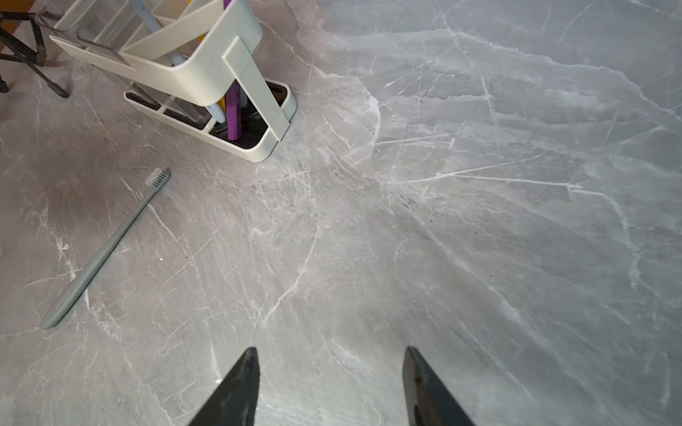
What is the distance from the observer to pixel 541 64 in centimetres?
24.4

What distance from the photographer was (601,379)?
171mm

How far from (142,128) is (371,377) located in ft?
1.197

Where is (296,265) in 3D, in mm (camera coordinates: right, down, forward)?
(-39, 41, 231)

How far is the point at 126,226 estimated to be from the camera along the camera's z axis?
282mm

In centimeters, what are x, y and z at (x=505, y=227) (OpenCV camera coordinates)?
(12.2, 1.0, 20.8)

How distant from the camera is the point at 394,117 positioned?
0.257 m

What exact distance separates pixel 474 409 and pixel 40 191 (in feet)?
1.691

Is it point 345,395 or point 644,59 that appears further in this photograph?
point 644,59

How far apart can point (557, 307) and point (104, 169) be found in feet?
1.527

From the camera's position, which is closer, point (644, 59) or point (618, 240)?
point (618, 240)

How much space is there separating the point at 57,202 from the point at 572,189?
531mm

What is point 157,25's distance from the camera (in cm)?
19.7

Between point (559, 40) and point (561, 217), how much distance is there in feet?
0.517

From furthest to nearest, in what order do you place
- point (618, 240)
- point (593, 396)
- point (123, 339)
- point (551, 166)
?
point (123, 339), point (551, 166), point (618, 240), point (593, 396)

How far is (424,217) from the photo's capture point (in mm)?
222

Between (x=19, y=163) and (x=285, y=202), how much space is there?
0.419 metres

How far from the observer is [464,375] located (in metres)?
0.184

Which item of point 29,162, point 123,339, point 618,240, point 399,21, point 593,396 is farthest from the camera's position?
point 29,162

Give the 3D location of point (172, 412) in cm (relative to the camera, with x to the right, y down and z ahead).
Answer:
(-13.5, 14.8, 21.4)

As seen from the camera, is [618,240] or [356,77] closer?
[618,240]

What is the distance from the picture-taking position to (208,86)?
7.38 inches

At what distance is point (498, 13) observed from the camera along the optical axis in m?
0.271
